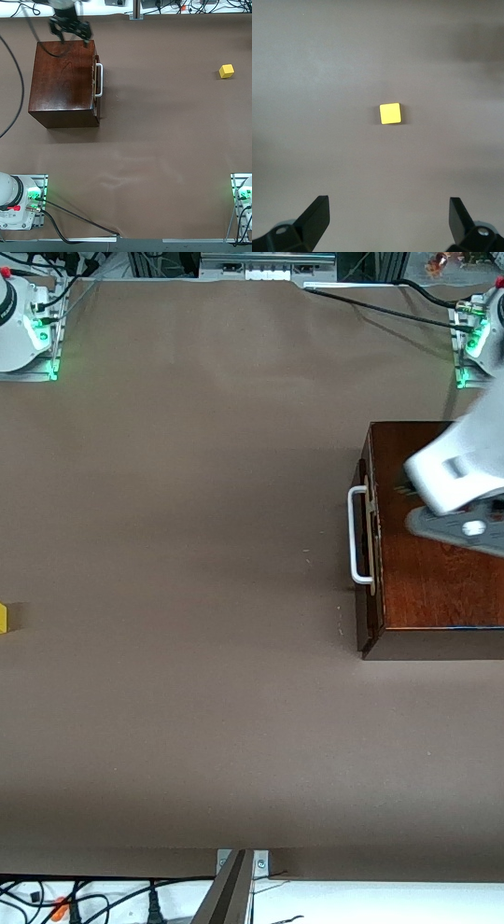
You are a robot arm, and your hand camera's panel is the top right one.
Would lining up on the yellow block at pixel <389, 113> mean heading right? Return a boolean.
false
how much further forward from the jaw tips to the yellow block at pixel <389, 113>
36.8 centimetres forward.
